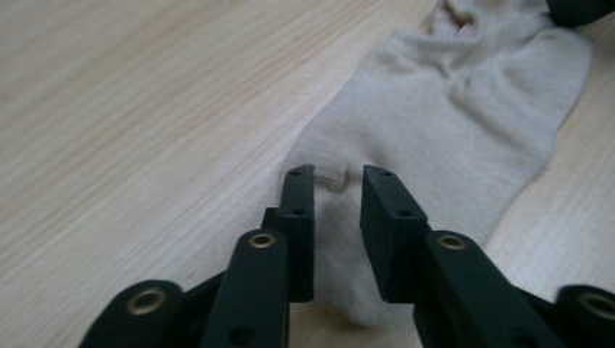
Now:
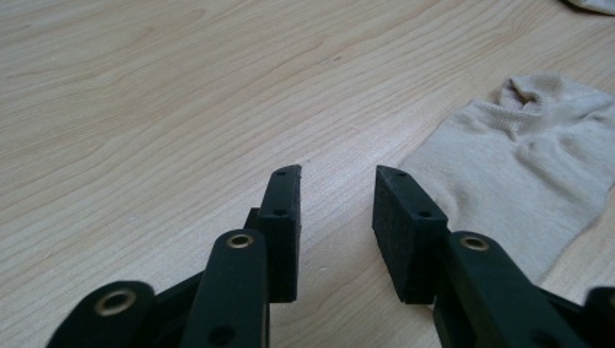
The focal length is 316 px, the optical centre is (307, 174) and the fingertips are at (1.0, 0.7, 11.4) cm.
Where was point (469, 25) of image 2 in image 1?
out of view
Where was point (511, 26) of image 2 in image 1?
out of view
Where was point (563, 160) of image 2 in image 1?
[506, 96]
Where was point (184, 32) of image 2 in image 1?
out of view
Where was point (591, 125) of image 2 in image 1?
[540, 47]
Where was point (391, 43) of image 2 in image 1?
out of view
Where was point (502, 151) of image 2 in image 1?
[433, 94]
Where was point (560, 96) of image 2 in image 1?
[506, 12]
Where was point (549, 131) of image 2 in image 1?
[490, 60]
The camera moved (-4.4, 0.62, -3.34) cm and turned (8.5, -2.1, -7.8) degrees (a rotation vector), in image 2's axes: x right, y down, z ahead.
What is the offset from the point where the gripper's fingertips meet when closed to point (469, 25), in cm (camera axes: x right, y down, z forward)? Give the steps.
Same point in image 1: out of view, so can't triangulate
Estimated depth ≈ 24.3 cm
Right of the camera ≈ 12.6 cm
Down from the camera ≈ -11.6 cm
Offset = (right, down, depth) - fingertips = (12.6, -11.6, 24.3) - (1.0, 0.7, 11.4) = (11.6, -12.3, 12.9) cm
Would closing now pinch that exact spot? no
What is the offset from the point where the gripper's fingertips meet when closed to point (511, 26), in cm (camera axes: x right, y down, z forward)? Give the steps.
Same point in image 1: out of view, so can't triangulate
Estimated depth ≈ 24.1 cm
Right of the camera ≈ 15.7 cm
Down from the camera ≈ -11.4 cm
Offset = (right, down, depth) - fingertips = (15.7, -11.4, 24.1) - (1.0, 0.7, 11.4) = (14.7, -12.1, 12.7) cm
Would closing now pinch that exact spot? no
